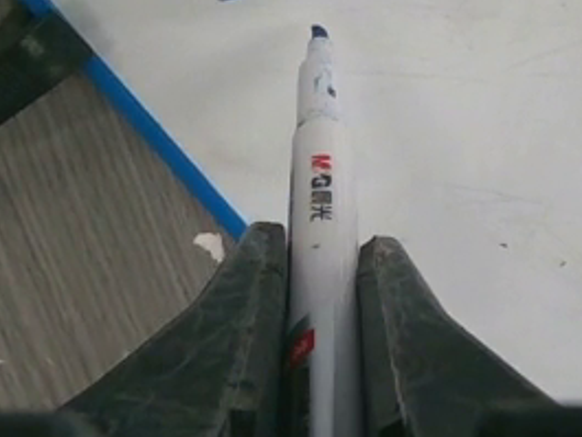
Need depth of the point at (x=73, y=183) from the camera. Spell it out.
Two hundred forty-five millimetres

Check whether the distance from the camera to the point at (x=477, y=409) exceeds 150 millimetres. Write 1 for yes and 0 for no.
0

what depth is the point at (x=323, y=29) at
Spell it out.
Two hundred millimetres

